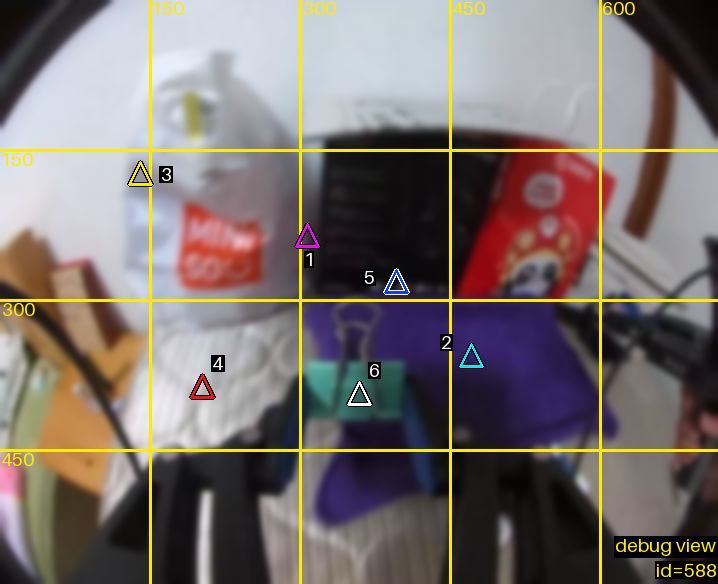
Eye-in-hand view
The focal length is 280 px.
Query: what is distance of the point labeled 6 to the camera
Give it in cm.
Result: 11.1cm
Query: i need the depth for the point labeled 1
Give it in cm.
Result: 32.3cm
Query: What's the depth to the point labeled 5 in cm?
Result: 36.9cm
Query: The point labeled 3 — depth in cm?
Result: 16.1cm
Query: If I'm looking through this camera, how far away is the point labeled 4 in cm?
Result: 25.2cm
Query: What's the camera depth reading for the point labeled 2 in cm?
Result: 31.4cm
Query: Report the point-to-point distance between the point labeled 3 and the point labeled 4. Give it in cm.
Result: 21.9cm
